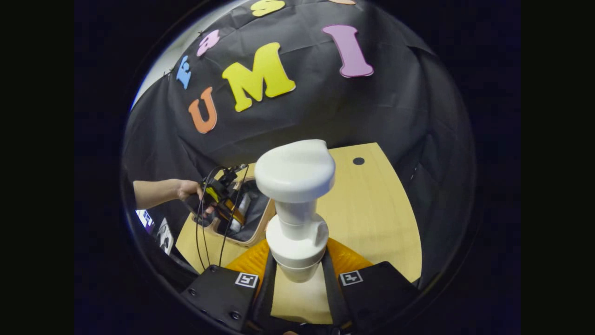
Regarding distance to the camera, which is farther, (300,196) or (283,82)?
(283,82)

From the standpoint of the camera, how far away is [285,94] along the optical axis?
613 millimetres

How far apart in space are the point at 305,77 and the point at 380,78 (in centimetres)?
35.9

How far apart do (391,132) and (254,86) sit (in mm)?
753

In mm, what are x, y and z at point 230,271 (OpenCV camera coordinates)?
(-40, 62, 70)

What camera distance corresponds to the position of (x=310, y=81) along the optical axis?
0.550 metres

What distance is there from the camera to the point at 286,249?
88mm

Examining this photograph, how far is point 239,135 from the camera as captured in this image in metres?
0.812

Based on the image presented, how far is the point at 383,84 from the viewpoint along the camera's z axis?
486 millimetres

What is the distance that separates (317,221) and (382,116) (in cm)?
77.5

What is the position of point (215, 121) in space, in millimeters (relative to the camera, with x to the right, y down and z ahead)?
(-481, -410, 753)

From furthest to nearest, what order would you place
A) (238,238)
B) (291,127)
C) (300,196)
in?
(291,127)
(238,238)
(300,196)

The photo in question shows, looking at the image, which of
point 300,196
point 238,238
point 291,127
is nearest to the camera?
point 300,196

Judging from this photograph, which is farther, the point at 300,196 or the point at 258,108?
the point at 258,108

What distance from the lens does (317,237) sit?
0.088 metres

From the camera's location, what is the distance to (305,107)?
64.7 centimetres

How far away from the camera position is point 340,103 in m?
0.606

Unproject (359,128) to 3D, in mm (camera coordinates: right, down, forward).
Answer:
(322, -309, 685)

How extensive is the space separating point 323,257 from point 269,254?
0.042 m

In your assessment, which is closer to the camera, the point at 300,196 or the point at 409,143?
the point at 300,196

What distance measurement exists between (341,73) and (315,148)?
68.9 cm

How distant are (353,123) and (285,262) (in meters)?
0.760

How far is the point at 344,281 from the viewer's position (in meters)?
0.064
